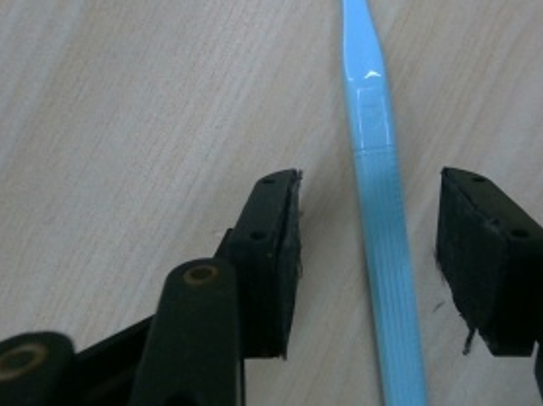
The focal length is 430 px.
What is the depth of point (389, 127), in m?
0.12
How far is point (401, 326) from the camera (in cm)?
12.3
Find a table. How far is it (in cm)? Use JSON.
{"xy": [69, 84], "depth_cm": 12.0}
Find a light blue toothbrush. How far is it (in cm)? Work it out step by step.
Position in the image: (372, 133)
Endpoints: (357, 174), (397, 169)
Size in the image = √((397 − 357)² + (174 − 169)²) = 40 px
Real size ≈ 1.2 cm
Depth = focal length × real size ÷ size in the image = 430 × 1.2 ÷ 40 = 12.9 cm
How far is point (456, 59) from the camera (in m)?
0.13
